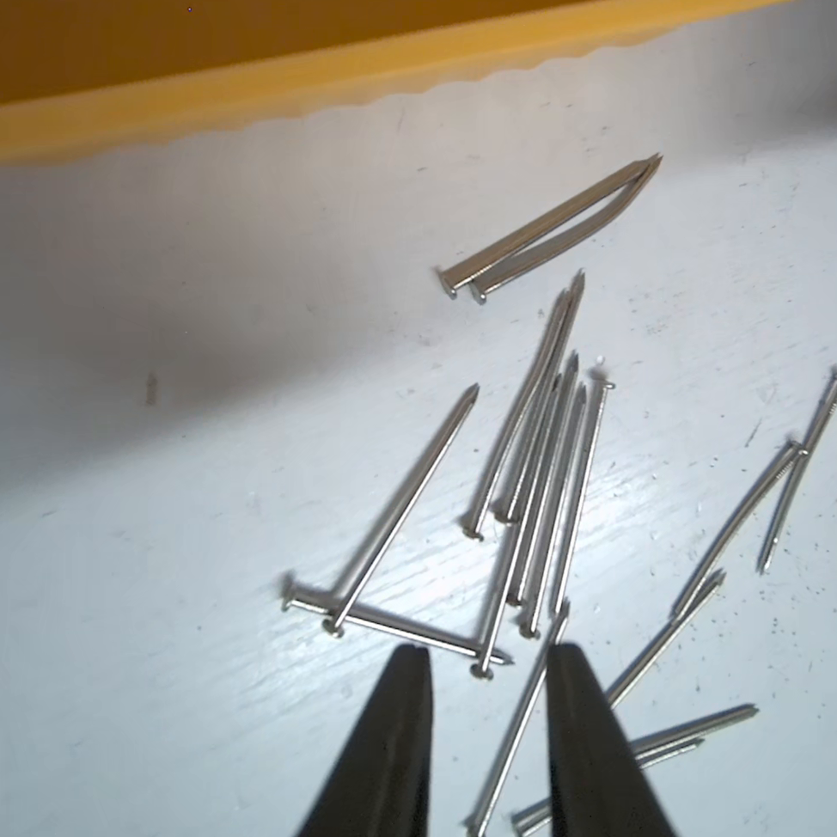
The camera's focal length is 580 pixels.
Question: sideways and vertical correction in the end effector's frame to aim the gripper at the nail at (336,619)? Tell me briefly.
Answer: Move the gripper 4.4 cm left and 4.8 cm down.

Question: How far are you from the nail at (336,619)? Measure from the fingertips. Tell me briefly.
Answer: It's 8.1 cm.

